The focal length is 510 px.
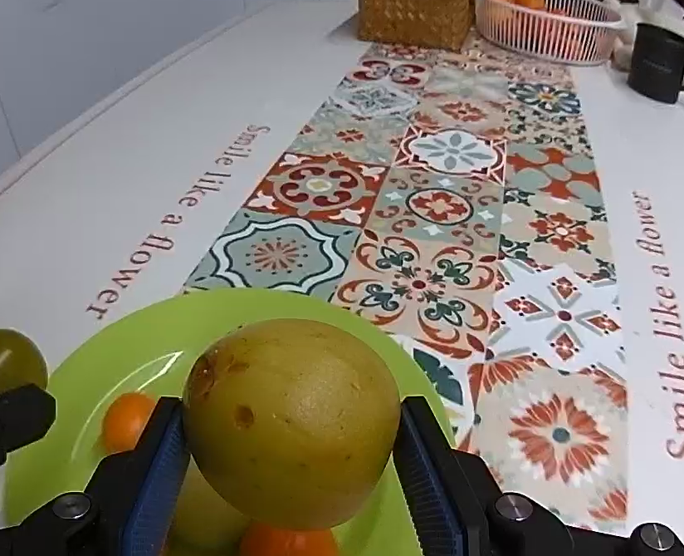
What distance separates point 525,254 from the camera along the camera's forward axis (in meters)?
0.351

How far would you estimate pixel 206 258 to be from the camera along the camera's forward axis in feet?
1.151

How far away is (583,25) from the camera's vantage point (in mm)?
612

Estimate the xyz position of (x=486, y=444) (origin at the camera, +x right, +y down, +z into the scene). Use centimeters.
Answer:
(7.5, 8.4, 24.6)

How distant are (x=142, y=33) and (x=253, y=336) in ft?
4.675

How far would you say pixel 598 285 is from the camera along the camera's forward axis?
0.329 meters

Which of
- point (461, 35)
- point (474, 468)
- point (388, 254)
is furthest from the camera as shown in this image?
point (461, 35)

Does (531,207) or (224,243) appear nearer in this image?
(224,243)

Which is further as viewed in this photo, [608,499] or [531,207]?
[531,207]

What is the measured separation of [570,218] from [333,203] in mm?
193

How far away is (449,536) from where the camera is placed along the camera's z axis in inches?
2.78

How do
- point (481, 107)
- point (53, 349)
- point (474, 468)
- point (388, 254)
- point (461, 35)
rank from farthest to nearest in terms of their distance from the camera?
point (461, 35) > point (481, 107) > point (388, 254) > point (53, 349) > point (474, 468)

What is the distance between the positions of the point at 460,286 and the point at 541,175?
17.1cm

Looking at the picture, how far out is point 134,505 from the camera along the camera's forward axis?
70 mm

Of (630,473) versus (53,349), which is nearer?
(630,473)

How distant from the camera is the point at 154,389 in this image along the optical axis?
0.261 m

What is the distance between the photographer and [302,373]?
0.093 metres

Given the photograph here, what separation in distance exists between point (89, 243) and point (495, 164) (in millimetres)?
353

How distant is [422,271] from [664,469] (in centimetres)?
20.0

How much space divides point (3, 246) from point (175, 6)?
1.258m

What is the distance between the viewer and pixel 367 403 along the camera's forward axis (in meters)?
0.097

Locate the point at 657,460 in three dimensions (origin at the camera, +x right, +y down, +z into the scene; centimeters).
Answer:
(17.5, 9.9, 23.0)

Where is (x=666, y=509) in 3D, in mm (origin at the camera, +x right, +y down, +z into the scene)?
(173, 120, 208)
